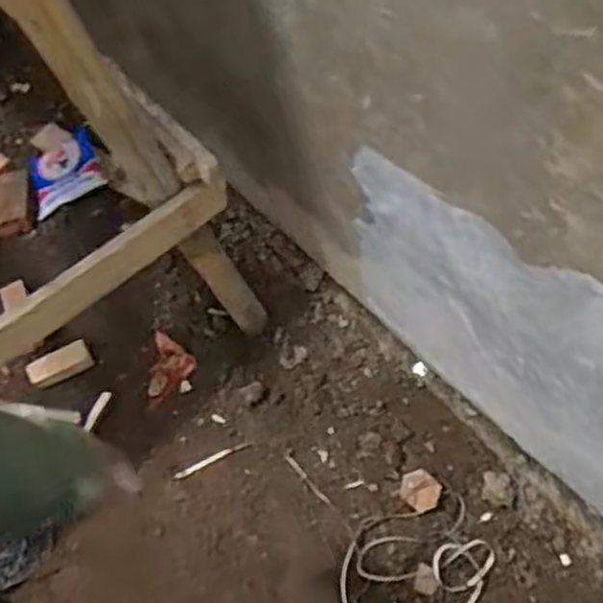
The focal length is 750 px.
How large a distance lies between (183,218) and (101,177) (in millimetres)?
542

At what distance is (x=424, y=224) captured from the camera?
3.287ft

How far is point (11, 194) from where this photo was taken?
5.251 feet

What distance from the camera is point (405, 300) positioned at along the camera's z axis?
122.9 centimetres

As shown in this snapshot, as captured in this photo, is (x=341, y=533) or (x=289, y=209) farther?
(x=289, y=209)

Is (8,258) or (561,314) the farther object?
(8,258)

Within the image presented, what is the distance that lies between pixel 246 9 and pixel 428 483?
84.2 centimetres

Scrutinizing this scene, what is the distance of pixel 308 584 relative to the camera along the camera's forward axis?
1.299 m

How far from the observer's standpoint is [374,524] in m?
1.313

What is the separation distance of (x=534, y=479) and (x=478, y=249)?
546 millimetres

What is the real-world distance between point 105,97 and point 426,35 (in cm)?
42.3

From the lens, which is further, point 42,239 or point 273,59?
point 42,239

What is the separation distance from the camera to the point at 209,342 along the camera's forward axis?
4.821ft

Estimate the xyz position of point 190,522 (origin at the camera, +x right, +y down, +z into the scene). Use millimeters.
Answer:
(-189, 377, 1344)

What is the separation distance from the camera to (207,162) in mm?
1075

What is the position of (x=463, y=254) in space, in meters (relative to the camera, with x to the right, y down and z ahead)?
(0.211, -0.062, 0.970)

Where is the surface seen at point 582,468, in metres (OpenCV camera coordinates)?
(0.427, 0.252, 1.145)

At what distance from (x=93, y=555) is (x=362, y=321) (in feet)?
2.010

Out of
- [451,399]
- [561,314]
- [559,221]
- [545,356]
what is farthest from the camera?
[451,399]

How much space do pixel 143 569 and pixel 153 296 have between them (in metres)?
0.487

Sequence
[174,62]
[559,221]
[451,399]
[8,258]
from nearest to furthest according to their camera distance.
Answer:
[559,221] → [174,62] → [451,399] → [8,258]

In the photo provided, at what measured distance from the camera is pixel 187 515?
1.351 m

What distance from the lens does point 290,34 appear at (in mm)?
953
